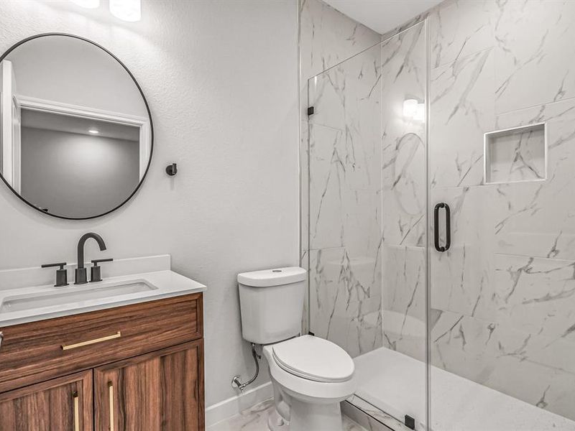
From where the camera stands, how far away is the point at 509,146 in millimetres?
1990

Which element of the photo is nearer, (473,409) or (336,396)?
(336,396)

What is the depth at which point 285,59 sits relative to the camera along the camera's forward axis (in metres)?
2.18

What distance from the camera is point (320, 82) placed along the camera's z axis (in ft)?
7.17

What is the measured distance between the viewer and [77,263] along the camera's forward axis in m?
1.46

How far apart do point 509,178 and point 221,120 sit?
175cm

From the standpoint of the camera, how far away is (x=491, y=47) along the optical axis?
6.68 feet

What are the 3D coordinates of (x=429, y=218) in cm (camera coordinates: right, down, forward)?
(71, 2, 165)

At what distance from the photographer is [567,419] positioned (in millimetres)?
1750

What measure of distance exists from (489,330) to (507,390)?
0.36 meters

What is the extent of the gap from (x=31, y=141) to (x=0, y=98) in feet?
0.59

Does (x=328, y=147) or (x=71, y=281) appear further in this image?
(x=328, y=147)

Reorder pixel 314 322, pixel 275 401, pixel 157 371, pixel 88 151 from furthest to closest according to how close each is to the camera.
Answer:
pixel 314 322 > pixel 275 401 > pixel 88 151 > pixel 157 371

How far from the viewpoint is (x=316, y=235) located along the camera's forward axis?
2.20m

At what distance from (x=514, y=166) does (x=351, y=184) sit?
0.99 meters

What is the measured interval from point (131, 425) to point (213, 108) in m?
1.50

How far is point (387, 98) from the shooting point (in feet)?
5.83

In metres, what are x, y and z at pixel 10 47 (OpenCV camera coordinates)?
(-1.10, -0.67, 1.37)

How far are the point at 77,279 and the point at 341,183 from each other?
1438 millimetres

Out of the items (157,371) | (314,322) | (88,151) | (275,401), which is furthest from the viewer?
(314,322)

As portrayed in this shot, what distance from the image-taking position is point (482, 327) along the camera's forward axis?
2.09m

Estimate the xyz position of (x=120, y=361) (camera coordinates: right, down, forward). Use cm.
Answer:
(-58, 51, 119)
